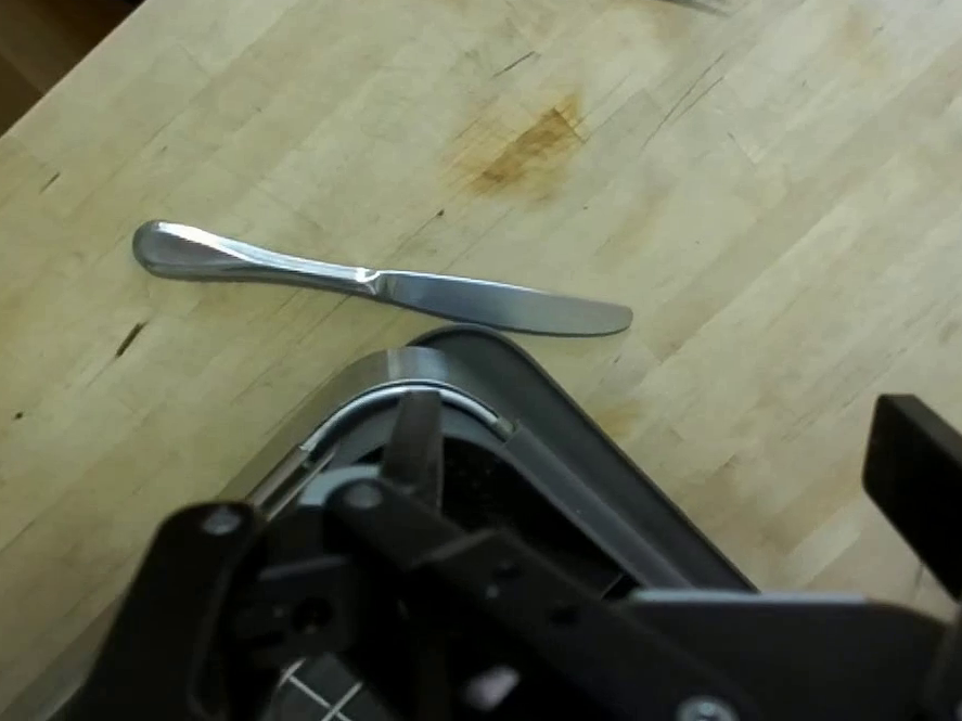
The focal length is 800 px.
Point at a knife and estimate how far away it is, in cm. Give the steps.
Location: (377, 283)
Opposite edges: (133, 244), (631, 323)
Size in pixels = sqrt((631 - 133)**2 + (323 - 244)**2) = 504 px
Actual size ~ 25.0 cm
Depth = focal length * actual size / size in pixels = 800 * 25.0 / 504 = 39.7 cm
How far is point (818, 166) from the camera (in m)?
0.418
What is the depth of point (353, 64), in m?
0.379
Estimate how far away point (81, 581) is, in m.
0.413
